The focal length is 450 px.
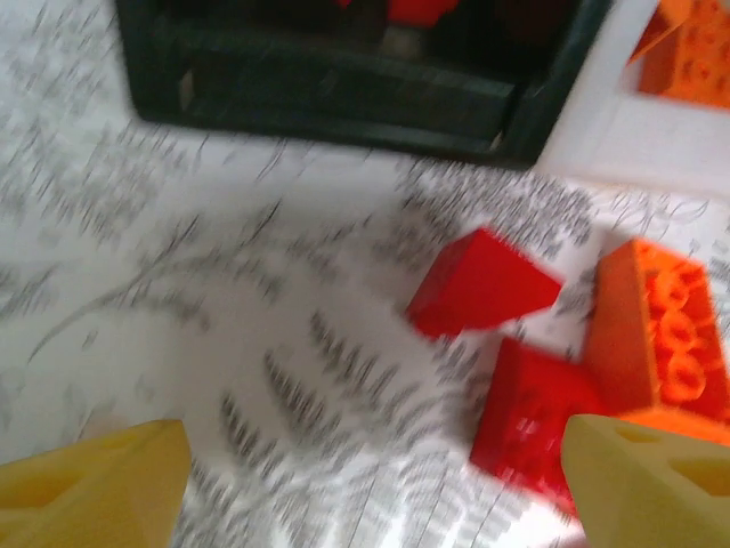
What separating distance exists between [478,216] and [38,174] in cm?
14.8

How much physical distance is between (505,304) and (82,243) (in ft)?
0.429

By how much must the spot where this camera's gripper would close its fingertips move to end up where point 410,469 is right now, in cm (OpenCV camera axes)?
(1.2, 3.0, 5.3)

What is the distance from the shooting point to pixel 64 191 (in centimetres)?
13.9

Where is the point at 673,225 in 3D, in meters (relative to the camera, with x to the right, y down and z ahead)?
(0.129, -0.021, 0.186)

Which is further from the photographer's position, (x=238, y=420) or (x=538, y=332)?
(x=538, y=332)

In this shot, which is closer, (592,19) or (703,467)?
(703,467)

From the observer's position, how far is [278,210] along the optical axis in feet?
0.499

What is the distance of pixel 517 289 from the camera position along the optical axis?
0.131m

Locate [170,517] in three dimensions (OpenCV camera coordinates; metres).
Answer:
(-0.039, 0.048, 0.086)

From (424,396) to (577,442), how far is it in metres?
0.068

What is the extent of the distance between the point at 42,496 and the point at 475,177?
0.154 metres

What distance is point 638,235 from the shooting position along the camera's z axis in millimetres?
182

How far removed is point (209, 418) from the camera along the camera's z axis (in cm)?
13.6

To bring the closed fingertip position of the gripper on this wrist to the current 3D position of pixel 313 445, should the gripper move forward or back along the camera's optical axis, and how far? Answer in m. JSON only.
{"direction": "forward", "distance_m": 0.048}

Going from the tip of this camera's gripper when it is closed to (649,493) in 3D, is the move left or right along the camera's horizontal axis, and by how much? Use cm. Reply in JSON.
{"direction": "right", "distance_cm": 4.1}

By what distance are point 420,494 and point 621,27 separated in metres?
0.148

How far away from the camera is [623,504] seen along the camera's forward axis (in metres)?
0.074

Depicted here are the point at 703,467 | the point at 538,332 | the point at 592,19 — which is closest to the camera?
the point at 703,467

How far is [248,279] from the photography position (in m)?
0.146

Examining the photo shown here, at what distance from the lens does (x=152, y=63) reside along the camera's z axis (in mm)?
109

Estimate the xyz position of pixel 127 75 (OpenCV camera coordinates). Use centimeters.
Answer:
(-6.1, -5.0, 11.1)

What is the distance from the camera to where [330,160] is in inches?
6.25

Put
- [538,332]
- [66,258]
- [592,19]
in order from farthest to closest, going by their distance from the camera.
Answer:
[538,332] > [66,258] > [592,19]

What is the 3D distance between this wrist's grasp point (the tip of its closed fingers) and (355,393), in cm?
5.4

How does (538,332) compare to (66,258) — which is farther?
(538,332)

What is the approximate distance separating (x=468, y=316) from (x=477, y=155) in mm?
50
